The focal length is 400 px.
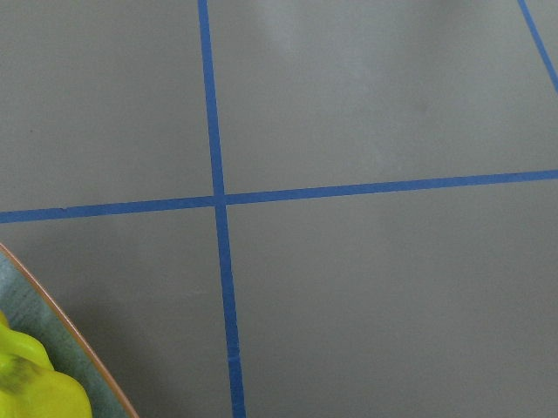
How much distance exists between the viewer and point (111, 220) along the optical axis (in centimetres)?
35.4

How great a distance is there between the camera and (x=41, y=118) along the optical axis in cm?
37.8

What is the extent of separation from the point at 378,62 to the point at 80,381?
0.409m

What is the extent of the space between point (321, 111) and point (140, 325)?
0.266 meters

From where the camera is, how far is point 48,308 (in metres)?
0.272

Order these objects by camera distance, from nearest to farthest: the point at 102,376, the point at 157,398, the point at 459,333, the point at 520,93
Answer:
the point at 102,376
the point at 157,398
the point at 459,333
the point at 520,93

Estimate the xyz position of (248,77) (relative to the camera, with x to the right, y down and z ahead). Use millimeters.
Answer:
(-31, -138, 420)

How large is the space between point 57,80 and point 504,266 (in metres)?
0.467

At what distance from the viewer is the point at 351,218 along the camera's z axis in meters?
0.383

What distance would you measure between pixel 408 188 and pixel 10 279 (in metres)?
0.342

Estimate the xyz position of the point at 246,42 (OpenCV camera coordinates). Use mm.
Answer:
(-35, -181, 434)

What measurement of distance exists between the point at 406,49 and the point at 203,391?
1.343 ft

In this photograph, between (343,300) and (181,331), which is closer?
(181,331)

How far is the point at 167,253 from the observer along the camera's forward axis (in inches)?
13.82

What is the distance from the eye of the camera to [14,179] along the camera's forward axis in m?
0.356

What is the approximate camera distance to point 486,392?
0.346m

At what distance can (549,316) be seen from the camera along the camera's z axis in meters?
0.375

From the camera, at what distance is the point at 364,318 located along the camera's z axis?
354 millimetres

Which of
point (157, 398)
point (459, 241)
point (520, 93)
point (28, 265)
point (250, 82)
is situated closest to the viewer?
point (157, 398)

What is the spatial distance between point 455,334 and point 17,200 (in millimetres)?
401

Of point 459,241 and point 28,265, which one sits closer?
point 28,265

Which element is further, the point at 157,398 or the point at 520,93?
the point at 520,93

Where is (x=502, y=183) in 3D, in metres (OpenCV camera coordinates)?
(0.230, -0.028, 0.416)
